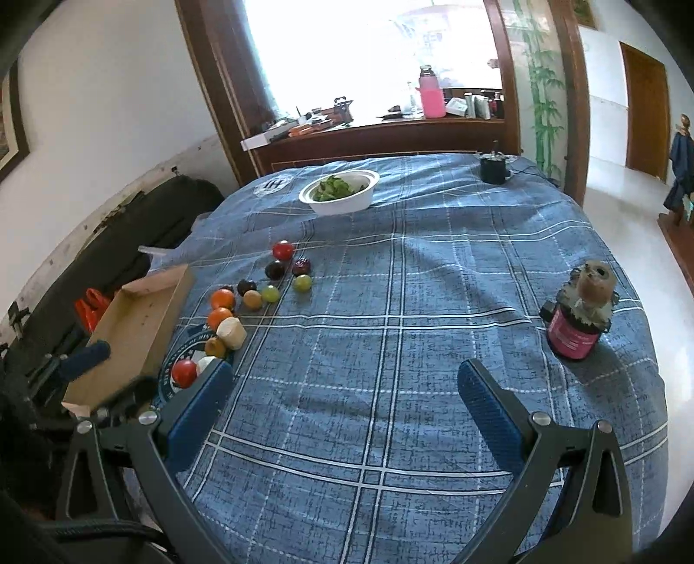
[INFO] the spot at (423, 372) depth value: 221 mm
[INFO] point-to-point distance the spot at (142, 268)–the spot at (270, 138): 879 mm
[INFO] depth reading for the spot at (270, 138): 1055 mm
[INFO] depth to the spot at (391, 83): 870 mm
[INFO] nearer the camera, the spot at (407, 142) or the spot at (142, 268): the spot at (407, 142)
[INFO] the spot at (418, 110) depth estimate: 747 mm
